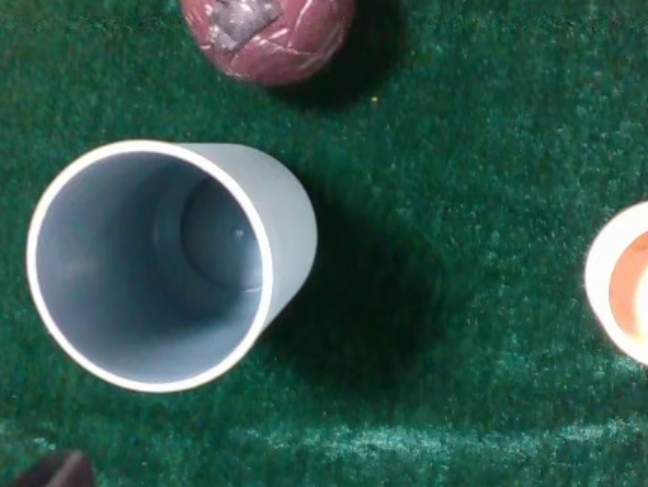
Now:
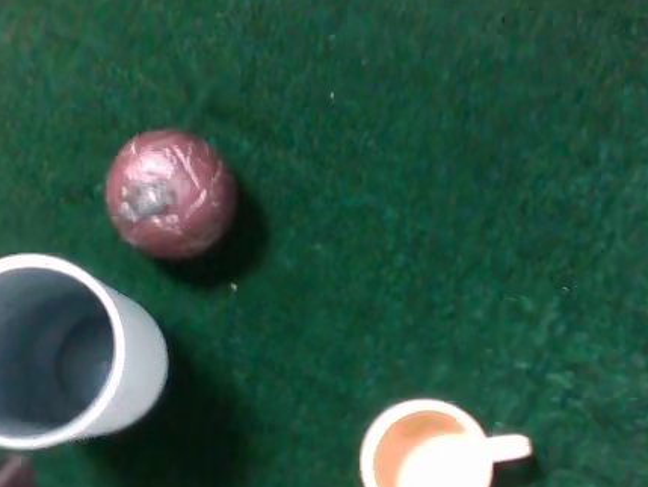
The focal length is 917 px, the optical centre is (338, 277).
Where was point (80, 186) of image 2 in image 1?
[148, 7]
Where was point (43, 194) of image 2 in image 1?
[106, 29]
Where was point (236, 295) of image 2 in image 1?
[379, 109]
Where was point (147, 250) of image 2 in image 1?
[256, 81]
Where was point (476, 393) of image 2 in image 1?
out of view
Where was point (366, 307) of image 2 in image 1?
[555, 88]
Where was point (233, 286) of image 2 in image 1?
[373, 98]
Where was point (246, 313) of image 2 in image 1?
[398, 130]
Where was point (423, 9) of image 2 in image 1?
out of view
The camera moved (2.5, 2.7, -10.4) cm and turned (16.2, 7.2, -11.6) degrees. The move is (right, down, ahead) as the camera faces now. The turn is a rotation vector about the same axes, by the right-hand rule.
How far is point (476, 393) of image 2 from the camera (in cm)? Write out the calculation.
In image 1: out of view, so can't triangulate
Estimated depth ≈ 44.8 cm
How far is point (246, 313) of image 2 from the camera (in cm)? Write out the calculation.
In image 1: (398, 130)
Lens distortion: small
Without the rotation = (398, 130) rotated by (-16.2, -7.2, 11.6) degrees = (285, 393)
Shift in y = 393 − 313 = 80 px
Pixels from centre = 393 − 277 = 116 px
Depth = (focal length × move down − pixels from centre × move ahead) ÷ shift = (917 × 2.7 − 116 × (-10.4)) ÷ 80 = (2475.9 − (-1206.4)) ÷ 80 = 3682.3 ÷ 80 = 46.0 cm
